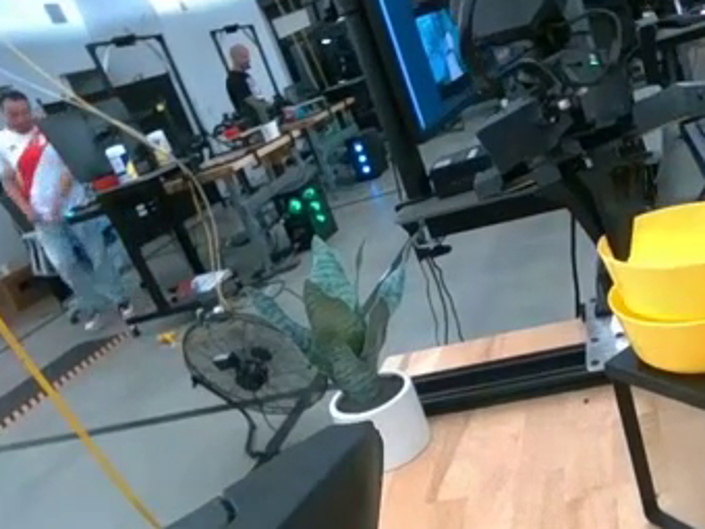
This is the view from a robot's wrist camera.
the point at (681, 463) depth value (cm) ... 54.0
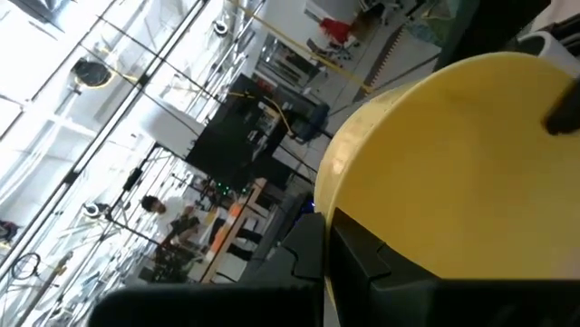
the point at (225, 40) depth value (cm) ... 437.4
